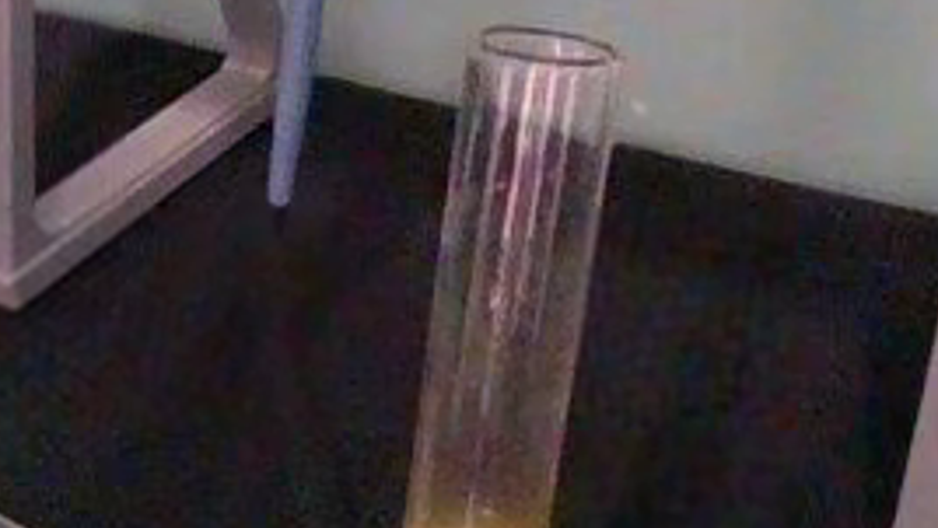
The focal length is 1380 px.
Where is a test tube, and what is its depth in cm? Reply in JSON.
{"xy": [533, 141], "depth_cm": 14.8}
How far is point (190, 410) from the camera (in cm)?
38.4
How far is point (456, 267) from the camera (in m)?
0.16
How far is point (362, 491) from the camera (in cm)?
35.4
